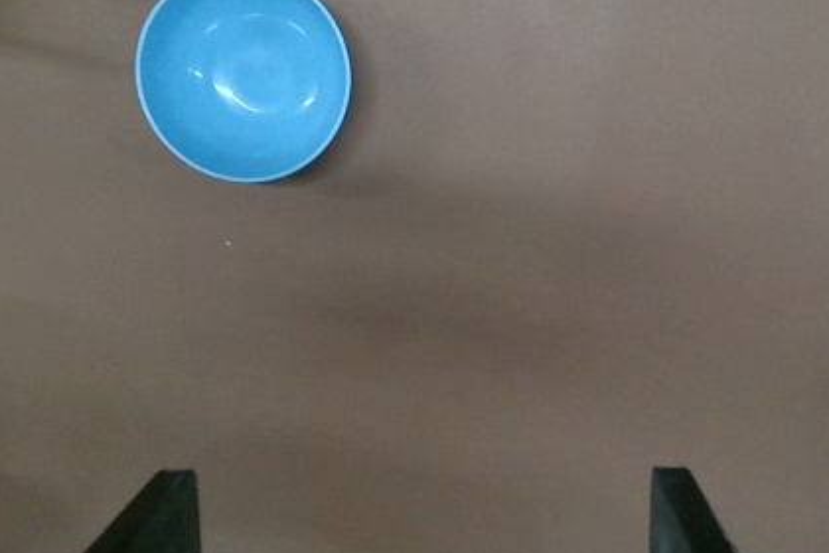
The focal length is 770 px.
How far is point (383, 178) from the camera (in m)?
0.540
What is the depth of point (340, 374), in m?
0.564
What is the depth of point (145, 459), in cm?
57.5
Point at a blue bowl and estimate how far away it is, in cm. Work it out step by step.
Position in the image: (243, 66)
Edges: (137, 73), (350, 73)
Apparent size = 350 - 137 = 213 px
Physical size ≈ 13.3 cm
Depth = focal length · physical size / apparent size = 770 · 13.3 / 213 = 48.1 cm
